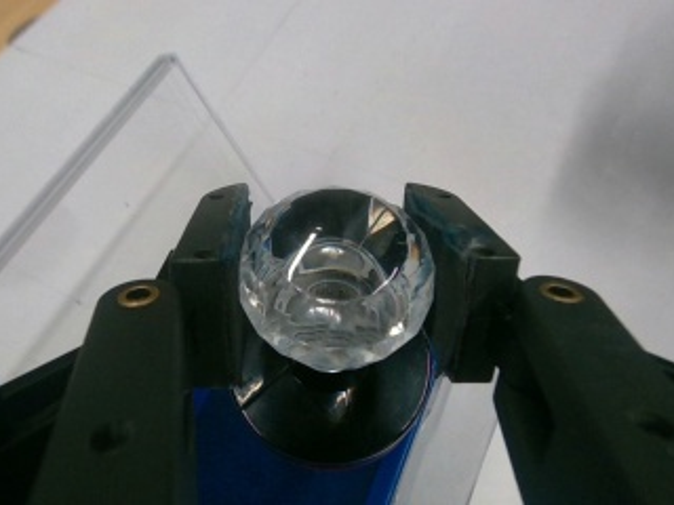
Depth of the spot at pixel (125, 243) from the viewer? In centimetres, please. -> 21.2
how much behind the spot at pixel (514, 295) is the spot at pixel (563, 70)
In centimetres, please. -> 18.4
From the camera's point of view, which is nearer: the spot at pixel (519, 304) or the spot at pixel (375, 66)? -> spot at pixel (519, 304)
Compute the norm of the vector from the spot at pixel (125, 243) to the spot at pixel (514, 295). In centimetres, please. -> 18.6
Which one is less deep in the scene, the spot at pixel (302, 449) or the spot at pixel (613, 66)? -> spot at pixel (302, 449)
Between the spot at pixel (302, 449) and the spot at pixel (613, 66), how far is it? In centimetres, please. -> 27.7
